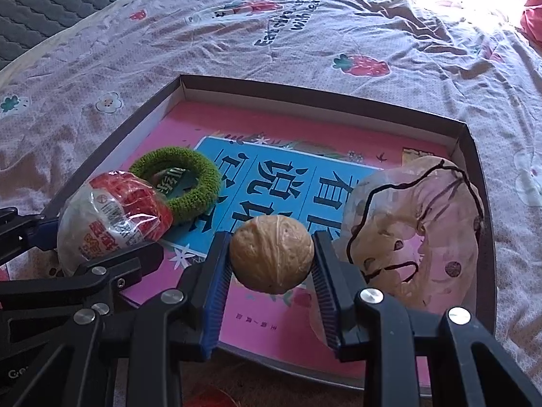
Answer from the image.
Q: Does the left half of the photo contain less or more of the pink pouch than the right half?
A: Less.
Q: Should I advise someone starting from the walnut to search to the right in the image for the pink pouch?
A: Yes.
